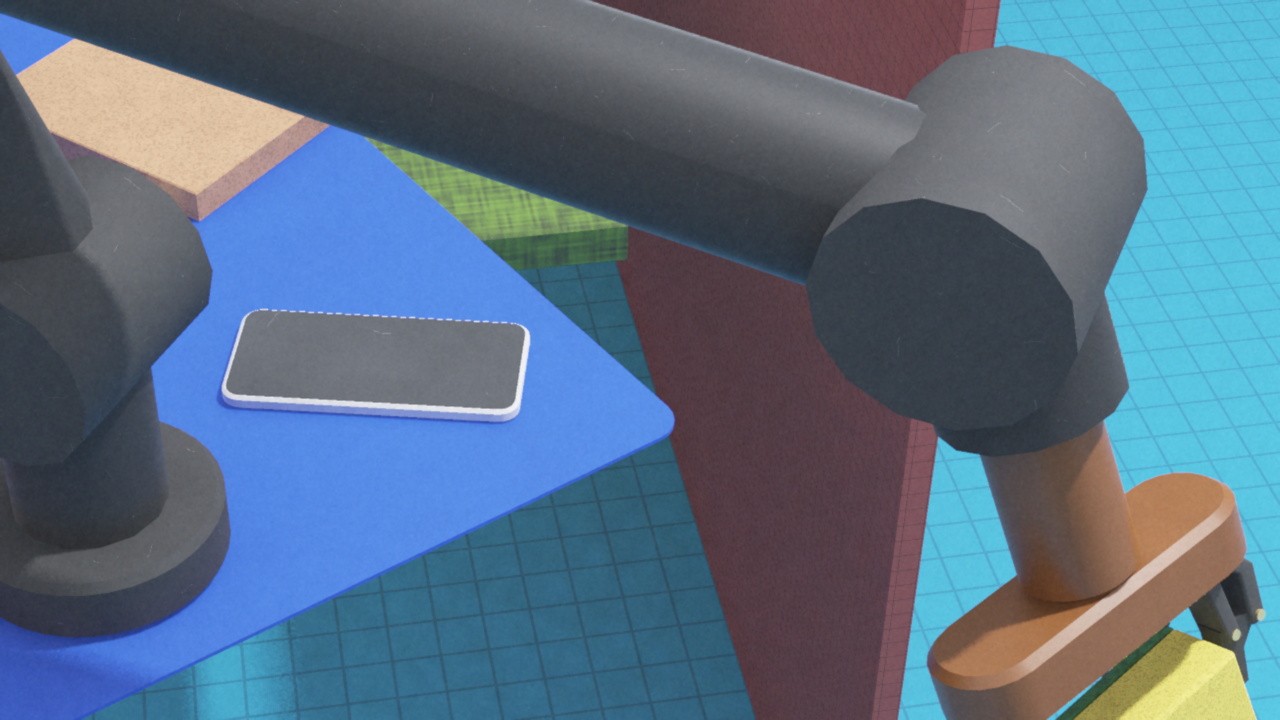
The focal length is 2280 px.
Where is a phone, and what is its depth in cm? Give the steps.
Pixel: (378, 365)
Endpoints: (231, 357), (524, 373)
Span in pixels = sqrt((524 - 231)^2 + (373 - 357)^2) = 293 px
Actual span: about 15.5 cm
Depth = focal length * actual span / span in pixels = 2280 * 15.5 / 293 = 120.6 cm
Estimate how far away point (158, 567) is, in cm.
104.8
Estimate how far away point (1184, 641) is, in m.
0.919
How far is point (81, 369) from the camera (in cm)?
95.5
